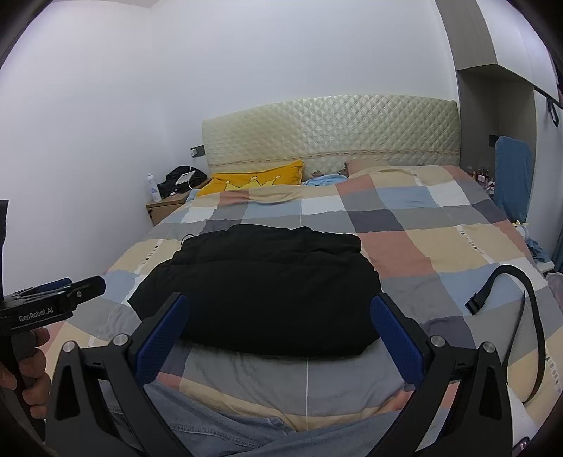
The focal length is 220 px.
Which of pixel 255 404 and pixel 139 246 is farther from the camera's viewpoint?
pixel 139 246

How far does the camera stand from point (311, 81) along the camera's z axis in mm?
1114

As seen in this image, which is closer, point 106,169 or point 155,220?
point 106,169

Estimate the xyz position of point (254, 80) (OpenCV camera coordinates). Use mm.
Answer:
(-163, -1015, 1192)

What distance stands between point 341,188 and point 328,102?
0.560 metres

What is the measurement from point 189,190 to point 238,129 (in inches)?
22.38

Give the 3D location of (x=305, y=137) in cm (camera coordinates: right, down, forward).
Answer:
(16.1, -57.5, 123.5)

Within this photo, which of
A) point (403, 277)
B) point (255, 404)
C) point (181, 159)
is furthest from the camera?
point (181, 159)

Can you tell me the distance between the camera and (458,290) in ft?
1.290

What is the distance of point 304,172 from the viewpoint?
1334 millimetres

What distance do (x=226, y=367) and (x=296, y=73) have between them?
58.81 inches

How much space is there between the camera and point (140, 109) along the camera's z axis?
1.251m

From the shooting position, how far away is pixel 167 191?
1485 millimetres

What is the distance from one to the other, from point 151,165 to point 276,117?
1068mm

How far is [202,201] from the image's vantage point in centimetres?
117.8

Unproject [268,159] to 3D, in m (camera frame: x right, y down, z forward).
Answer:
(-0.067, -0.471, 1.355)

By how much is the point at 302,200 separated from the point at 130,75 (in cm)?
167.8

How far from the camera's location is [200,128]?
1474 millimetres

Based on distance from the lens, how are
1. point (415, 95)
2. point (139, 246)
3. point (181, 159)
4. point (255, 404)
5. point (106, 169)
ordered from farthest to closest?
1. point (181, 159)
2. point (106, 169)
3. point (415, 95)
4. point (139, 246)
5. point (255, 404)

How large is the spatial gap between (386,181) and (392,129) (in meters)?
0.421

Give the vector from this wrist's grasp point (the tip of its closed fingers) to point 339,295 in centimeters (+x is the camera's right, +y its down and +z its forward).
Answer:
(10.5, 7.4, 22.9)

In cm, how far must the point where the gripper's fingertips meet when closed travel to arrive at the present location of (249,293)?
25.5

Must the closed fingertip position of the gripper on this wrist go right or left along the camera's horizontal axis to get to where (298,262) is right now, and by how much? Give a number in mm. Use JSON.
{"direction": "right", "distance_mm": 37}

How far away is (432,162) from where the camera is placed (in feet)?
3.439

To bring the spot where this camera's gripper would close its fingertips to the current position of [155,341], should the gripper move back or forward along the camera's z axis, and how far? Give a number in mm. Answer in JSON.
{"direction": "back", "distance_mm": 58}

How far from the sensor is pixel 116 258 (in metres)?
1.185
